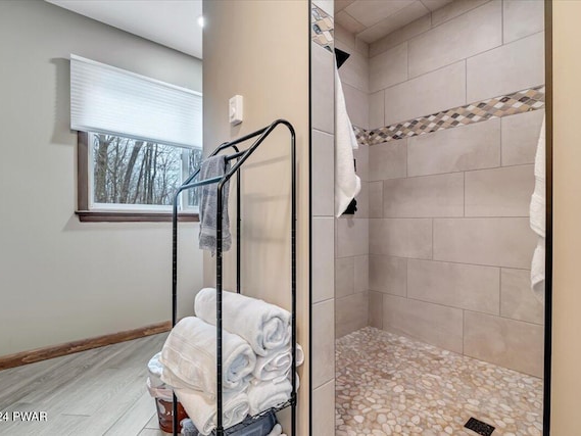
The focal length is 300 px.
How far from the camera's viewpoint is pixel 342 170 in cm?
117

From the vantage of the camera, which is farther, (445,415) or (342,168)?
(445,415)

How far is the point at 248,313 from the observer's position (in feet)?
3.32

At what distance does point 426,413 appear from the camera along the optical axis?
4.64ft

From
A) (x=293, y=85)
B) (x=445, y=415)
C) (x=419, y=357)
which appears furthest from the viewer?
(x=419, y=357)

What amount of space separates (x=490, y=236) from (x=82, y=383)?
2626 mm

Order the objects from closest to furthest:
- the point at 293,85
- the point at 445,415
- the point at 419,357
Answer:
the point at 293,85
the point at 445,415
the point at 419,357

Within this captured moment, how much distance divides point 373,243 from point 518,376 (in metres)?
1.26

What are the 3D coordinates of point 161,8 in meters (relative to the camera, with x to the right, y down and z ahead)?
(-0.94, -1.53, 2.22)

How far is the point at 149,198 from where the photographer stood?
2.73 m

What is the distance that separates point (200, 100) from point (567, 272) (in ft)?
9.68

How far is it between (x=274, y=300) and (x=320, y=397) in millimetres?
383

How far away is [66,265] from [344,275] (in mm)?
2076

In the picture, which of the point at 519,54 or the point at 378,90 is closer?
the point at 519,54

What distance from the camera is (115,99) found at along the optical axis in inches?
94.8

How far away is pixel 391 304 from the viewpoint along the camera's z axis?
7.96 ft

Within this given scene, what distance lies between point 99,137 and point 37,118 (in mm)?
398

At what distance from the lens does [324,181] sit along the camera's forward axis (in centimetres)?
110

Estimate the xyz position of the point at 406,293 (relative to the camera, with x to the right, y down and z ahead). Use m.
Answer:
(0.91, 0.59, 2.33)

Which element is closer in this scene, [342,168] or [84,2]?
[342,168]

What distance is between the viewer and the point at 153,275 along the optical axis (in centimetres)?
265

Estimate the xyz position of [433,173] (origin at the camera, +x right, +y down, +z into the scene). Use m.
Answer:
(1.04, -0.33, 2.17)

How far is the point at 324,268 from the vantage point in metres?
1.11
